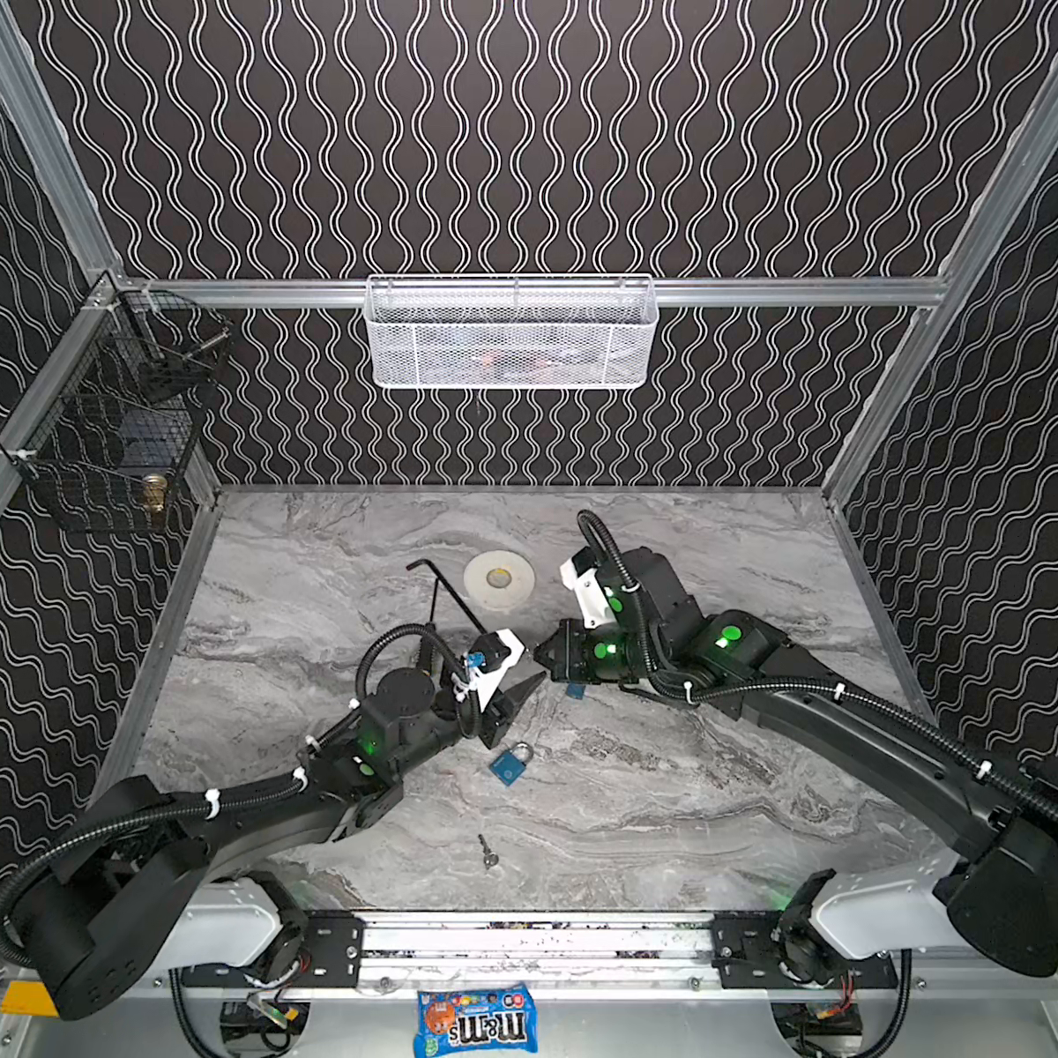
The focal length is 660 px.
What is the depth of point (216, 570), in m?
1.119
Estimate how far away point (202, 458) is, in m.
1.188
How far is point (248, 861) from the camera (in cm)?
52.4
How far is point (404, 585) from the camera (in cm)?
109.1
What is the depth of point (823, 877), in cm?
68.1
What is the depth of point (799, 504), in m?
1.205
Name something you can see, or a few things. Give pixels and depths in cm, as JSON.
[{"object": "brass padlock in basket", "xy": [153, 483], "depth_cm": 82.3}, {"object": "black wire basket", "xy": [113, 449], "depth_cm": 95.2}, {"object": "large blue padlock", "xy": [511, 763], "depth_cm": 88.9}, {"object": "white wire basket", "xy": [543, 334], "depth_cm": 61.7}, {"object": "black hex key", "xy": [424, 562], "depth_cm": 111.7}, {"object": "aluminium base rail", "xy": [403, 952], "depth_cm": 77.0}]
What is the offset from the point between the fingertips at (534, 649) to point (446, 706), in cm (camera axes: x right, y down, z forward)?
-9.9, 5.1, -7.5
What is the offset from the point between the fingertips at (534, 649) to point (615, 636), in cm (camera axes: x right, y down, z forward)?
7.2, -2.9, -12.1
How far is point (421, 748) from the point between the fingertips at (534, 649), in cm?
17.9
